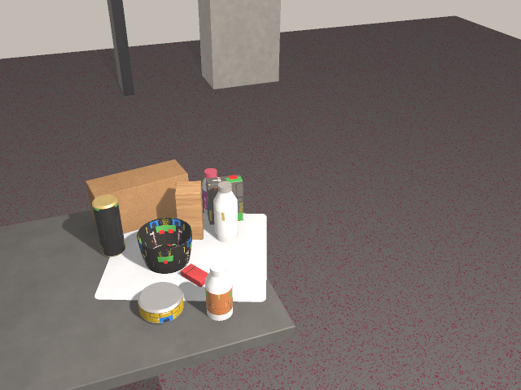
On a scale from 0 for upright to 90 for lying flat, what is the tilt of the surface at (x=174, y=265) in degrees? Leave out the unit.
10
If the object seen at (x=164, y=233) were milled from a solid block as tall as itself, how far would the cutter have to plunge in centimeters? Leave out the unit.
6.7
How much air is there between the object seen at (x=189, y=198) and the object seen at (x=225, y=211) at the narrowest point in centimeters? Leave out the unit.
2.7
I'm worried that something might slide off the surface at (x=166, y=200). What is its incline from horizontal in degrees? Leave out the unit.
90
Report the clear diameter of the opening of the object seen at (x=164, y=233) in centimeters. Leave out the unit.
11.3
